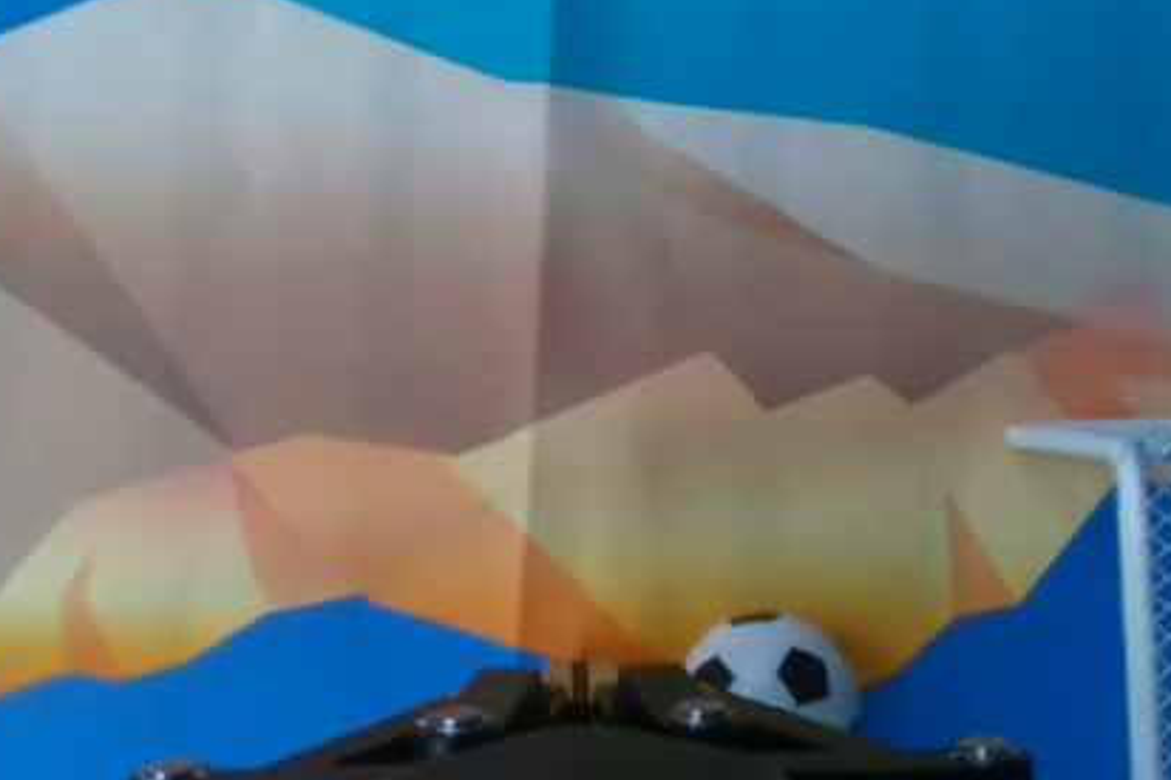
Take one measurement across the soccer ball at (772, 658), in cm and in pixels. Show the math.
Physical size ≈ 2.8 cm
Opposite edges: (703, 636), (854, 685)
Apparent size = √((854 - 703)² + (685 - 636)²) = 159 px
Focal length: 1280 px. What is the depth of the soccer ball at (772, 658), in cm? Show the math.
Depth = focal length × physical size / apparent size = 1280 × 2.8 / 159 = 22.5 cm
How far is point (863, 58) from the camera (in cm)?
26.6
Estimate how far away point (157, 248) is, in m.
0.259
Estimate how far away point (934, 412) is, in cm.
26.1
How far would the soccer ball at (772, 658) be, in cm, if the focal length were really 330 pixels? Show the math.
Depth = focal length × physical size / apparent size = 330 × 2.8 / 159 = 5.8 cm
